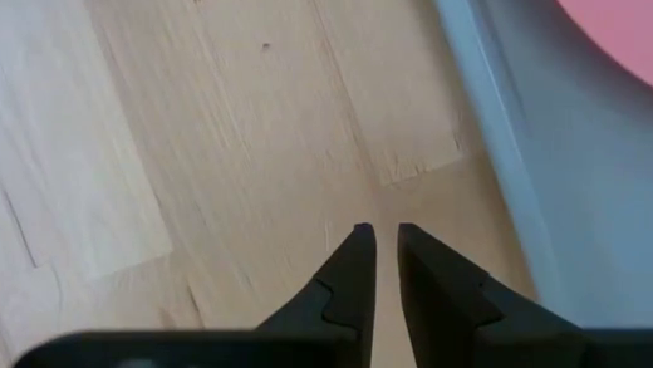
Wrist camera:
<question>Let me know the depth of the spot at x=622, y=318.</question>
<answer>14.6 cm</answer>
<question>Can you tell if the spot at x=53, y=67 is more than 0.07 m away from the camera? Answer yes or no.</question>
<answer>yes</answer>
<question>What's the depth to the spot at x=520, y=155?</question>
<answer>14.1 cm</answer>
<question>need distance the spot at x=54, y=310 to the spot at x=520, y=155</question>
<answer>20.9 cm</answer>
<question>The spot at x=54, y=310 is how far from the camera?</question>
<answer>18.9 cm</answer>
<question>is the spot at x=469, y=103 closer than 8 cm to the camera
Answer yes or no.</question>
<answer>no</answer>
